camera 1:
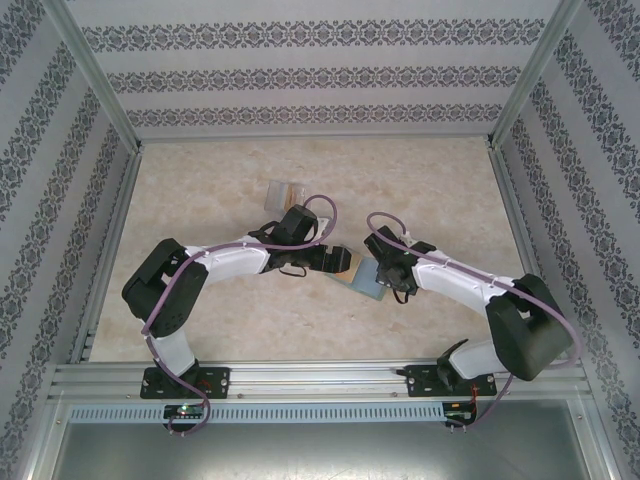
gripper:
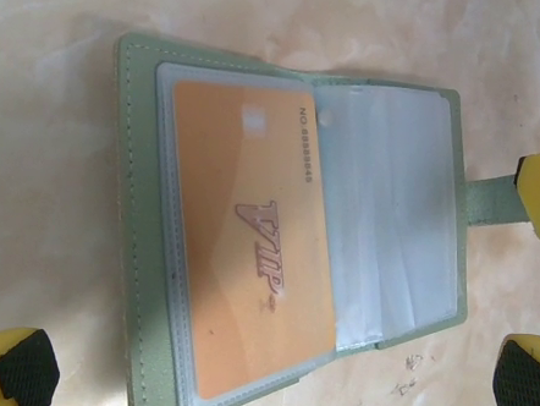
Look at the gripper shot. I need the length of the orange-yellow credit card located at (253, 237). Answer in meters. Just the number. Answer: 0.08
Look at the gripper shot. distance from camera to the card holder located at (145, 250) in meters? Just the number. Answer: 0.12
